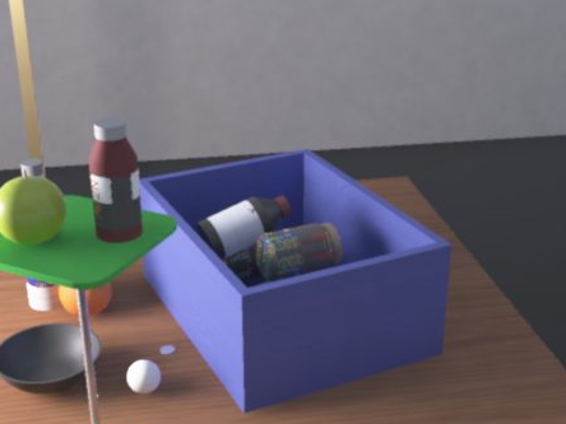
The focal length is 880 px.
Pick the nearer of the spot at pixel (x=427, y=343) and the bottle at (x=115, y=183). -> bottle at (x=115, y=183)
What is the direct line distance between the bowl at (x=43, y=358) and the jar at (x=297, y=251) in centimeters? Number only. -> 37.9
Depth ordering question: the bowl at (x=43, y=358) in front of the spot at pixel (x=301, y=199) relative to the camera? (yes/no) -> Yes
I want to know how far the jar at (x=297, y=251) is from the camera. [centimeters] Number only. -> 120.8
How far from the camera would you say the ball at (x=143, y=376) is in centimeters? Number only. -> 111.4
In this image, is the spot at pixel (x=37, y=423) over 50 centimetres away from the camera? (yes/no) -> Yes
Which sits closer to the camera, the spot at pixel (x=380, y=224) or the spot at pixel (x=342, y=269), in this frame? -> spot at pixel (x=342, y=269)
